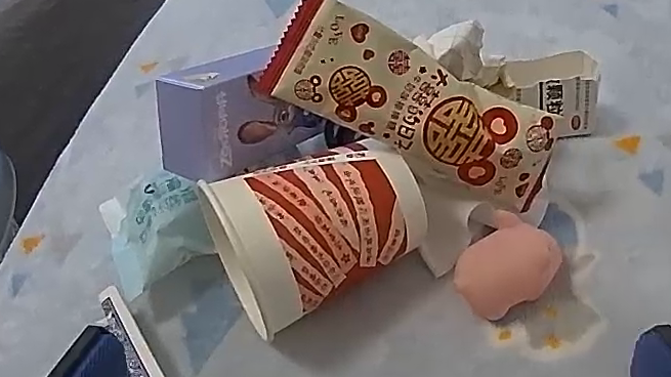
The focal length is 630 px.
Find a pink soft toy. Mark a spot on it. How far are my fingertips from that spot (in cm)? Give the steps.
Where the fingertips would meet: pixel (385, 349), depth ≈ 12.9 cm
Pink soft toy: pixel (505, 265), depth ≈ 24.9 cm
Forward = object depth − fingertip depth = 24.9 − 12.9 = 12.0 cm
Right of the fingertips ≈ 4.9 cm
Down from the fingertips ≈ 0.0 cm
Straight-line distance = √(forward² + right² + down²) = √(12.0² + 4.9² + 0.0²) = 13.0 cm
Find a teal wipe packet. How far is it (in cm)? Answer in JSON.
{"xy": [157, 235], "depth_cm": 27.5}
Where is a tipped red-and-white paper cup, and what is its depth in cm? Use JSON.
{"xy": [321, 240], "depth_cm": 23.7}
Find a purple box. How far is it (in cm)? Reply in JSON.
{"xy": [213, 122], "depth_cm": 25.4}
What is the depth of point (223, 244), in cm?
28.2
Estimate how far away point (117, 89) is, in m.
0.437
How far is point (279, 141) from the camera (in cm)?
28.7
